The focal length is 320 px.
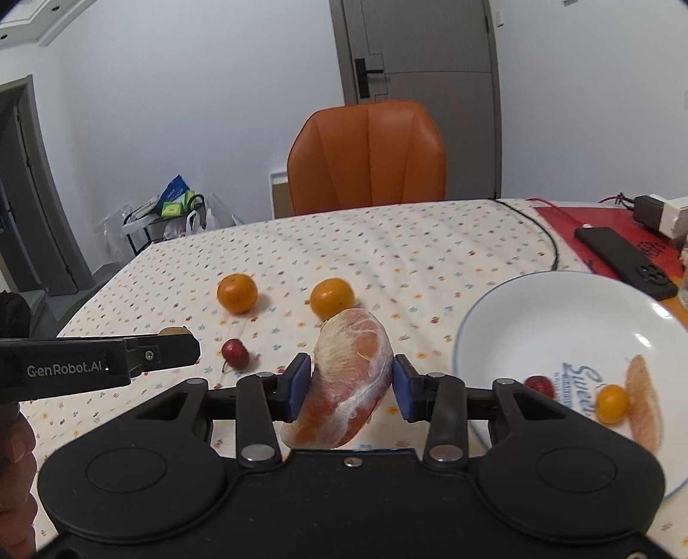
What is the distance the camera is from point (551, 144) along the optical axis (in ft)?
3.521

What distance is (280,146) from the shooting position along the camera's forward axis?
1760 mm

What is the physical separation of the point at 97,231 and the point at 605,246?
3038 mm

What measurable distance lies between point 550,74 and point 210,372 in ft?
4.766

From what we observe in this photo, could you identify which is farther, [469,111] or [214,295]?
[469,111]

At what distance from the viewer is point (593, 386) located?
17.5cm

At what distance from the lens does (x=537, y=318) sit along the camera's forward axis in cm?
22.9

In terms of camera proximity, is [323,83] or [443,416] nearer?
[443,416]

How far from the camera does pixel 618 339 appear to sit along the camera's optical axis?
0.193 m

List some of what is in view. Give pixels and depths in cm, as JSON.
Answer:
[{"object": "red fruit", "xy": [235, 353], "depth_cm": 24.4}, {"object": "plate", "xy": [559, 310], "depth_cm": 22.9}, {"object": "worktop", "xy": [430, 240], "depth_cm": 40.2}, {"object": "kumquat", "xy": [612, 402], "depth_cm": 14.0}, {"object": "peeled pomelo segment", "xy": [348, 374], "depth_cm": 12.3}, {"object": "chair", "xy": [366, 156], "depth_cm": 95.1}]

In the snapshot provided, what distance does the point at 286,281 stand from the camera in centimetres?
36.5

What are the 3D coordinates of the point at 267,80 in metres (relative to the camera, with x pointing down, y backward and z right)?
(-1.171, -1.533, -0.494)

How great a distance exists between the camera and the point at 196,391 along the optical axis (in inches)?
3.12

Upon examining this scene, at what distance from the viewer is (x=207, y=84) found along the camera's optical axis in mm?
1528

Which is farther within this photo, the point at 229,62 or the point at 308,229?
the point at 229,62

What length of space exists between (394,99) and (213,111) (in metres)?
1.088

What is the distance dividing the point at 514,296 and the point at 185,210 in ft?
6.555

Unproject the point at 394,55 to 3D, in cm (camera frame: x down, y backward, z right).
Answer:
(-124.9, -142.2, 22.2)
